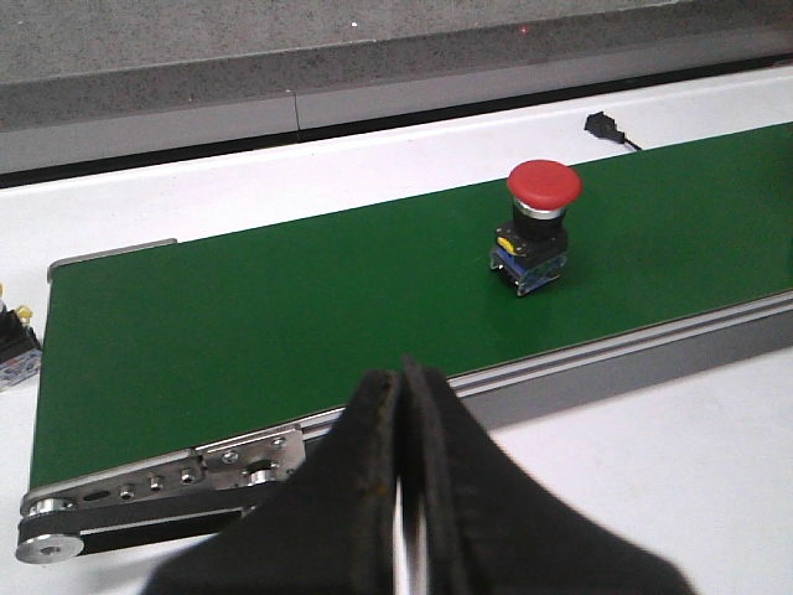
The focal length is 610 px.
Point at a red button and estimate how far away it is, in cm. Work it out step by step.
Location: (543, 185)
Opposite edges: (508, 185), (581, 185)
Apparent size = 581 - 508 = 73 px
Real size ≈ 3.7 cm
Depth = focal length * real size / apparent size = 610 * 3.7 / 73 = 30.9 cm
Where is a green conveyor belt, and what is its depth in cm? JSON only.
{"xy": [180, 346], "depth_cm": 34.2}
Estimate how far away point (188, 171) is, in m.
0.559
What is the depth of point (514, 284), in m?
0.365
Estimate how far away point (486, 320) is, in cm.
35.3
